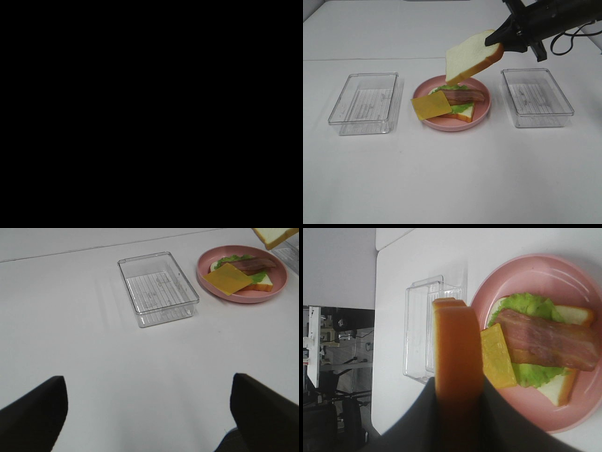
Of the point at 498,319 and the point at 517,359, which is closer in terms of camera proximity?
the point at 517,359

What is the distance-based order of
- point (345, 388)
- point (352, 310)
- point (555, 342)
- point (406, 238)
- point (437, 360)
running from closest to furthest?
point (437, 360)
point (555, 342)
point (406, 238)
point (352, 310)
point (345, 388)

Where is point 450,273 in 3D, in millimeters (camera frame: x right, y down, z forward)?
(-4, -112, 453)

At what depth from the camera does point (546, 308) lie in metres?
0.255

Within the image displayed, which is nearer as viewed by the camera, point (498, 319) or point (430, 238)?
point (498, 319)

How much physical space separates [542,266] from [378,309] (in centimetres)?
60.3

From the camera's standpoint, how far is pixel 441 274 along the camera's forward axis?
479mm

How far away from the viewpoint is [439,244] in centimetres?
48.6

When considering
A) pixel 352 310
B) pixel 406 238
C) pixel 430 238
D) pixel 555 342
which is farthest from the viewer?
pixel 352 310

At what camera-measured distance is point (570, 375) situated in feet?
0.799

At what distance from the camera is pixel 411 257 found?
0.588 m

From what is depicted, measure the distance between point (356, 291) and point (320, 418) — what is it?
2.102m

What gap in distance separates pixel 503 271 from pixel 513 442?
279mm

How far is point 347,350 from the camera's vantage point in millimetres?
4201

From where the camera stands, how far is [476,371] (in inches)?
3.77

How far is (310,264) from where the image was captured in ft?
2.263

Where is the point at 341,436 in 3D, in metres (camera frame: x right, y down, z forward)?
(-1.144, 1.086, 2.425)

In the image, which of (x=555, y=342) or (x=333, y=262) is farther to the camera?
(x=333, y=262)

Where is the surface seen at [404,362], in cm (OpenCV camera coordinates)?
(-10.1, 6.6, 49.5)

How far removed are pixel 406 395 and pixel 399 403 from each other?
0.047 meters

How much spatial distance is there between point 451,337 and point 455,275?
1.183 feet

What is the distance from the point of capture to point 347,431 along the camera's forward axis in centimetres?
229.2

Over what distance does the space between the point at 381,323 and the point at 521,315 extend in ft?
1.828
